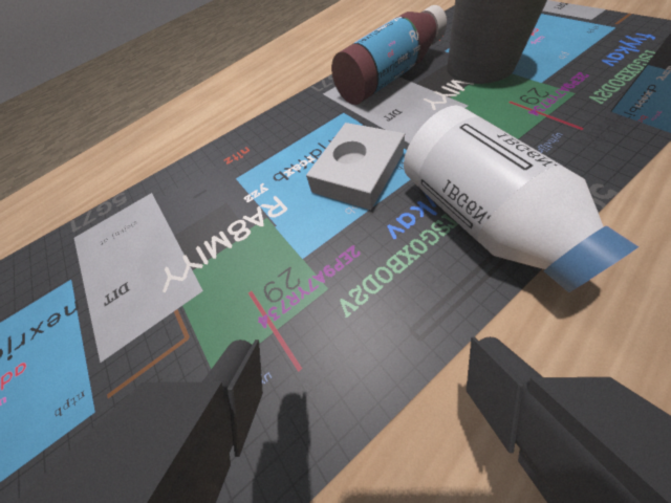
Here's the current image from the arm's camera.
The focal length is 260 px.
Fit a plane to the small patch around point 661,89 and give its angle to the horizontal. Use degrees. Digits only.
90
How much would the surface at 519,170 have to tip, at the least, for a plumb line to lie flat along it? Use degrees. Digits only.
76
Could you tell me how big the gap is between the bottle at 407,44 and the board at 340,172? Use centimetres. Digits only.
4.3
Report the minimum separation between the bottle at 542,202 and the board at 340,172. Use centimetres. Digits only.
1.3
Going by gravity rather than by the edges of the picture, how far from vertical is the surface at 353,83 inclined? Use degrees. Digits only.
0
